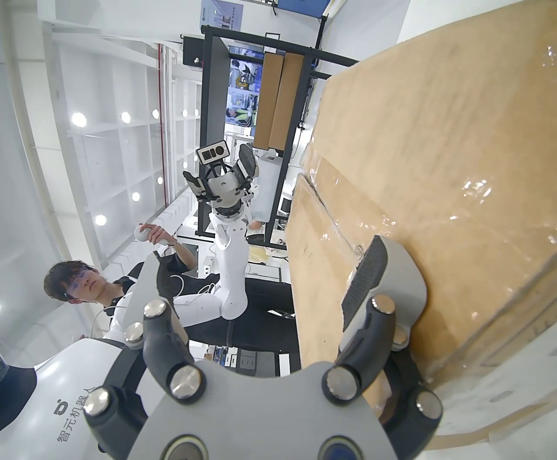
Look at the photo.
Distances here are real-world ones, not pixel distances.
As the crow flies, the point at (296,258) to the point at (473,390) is 21.2 centimeters.
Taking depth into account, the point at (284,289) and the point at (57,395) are 81.3 centimeters apart.
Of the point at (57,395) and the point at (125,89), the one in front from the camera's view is the point at (57,395).
